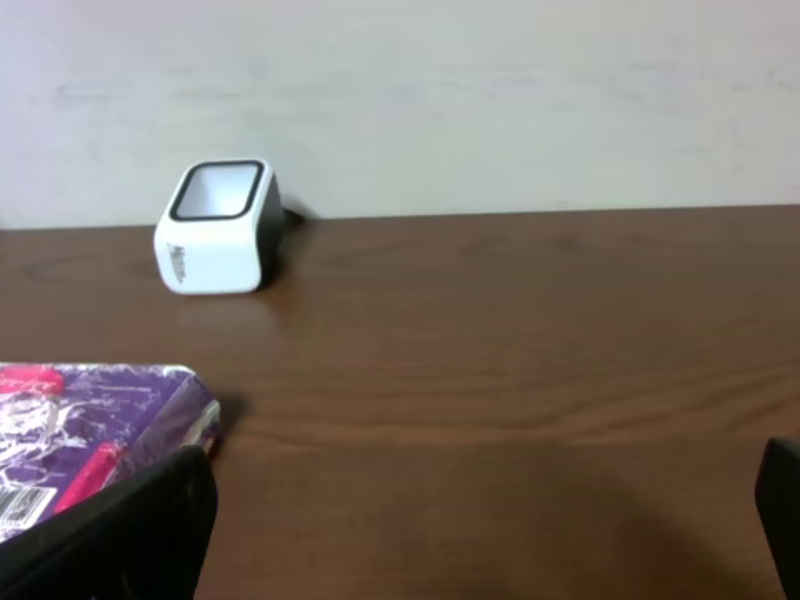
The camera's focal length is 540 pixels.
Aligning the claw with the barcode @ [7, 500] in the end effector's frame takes 0.199 metres to the left and 0.101 metres down.
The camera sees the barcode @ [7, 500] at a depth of 0.226 metres.
